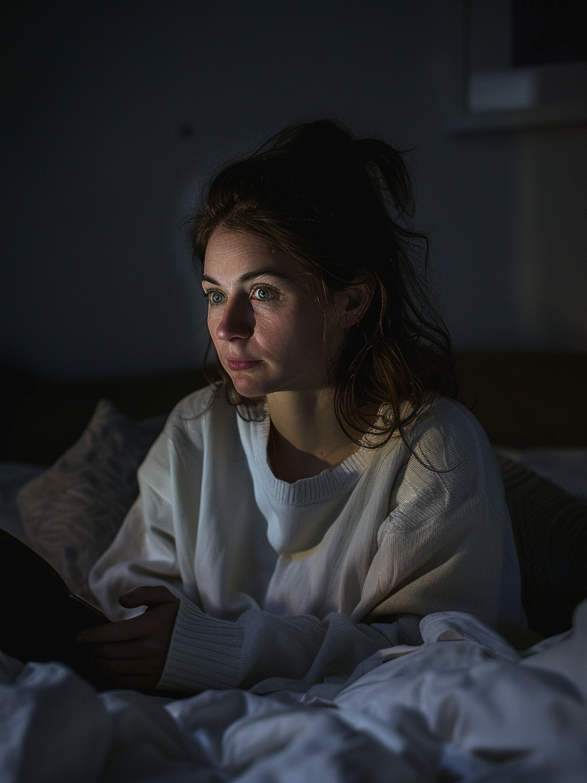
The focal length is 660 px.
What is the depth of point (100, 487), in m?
1.28
